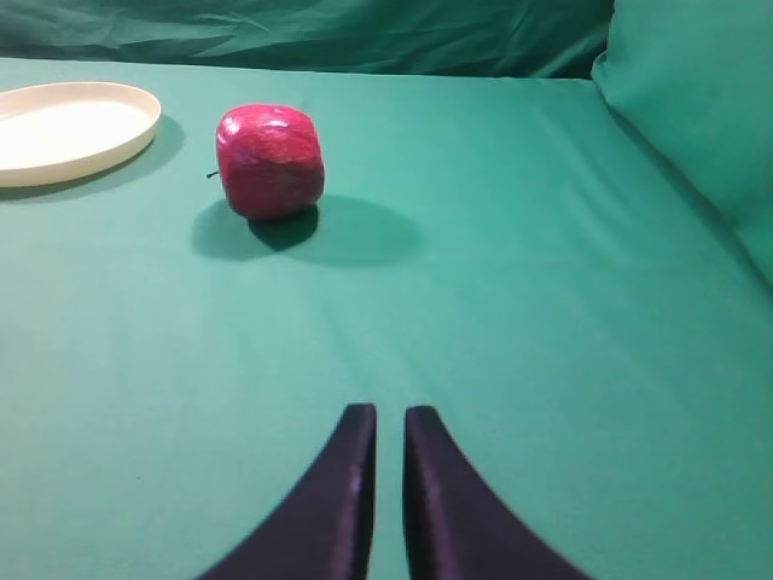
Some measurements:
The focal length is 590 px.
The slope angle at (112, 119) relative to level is 3°.
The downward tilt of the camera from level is 39°.
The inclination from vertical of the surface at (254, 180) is 1°.
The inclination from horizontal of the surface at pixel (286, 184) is 85°.
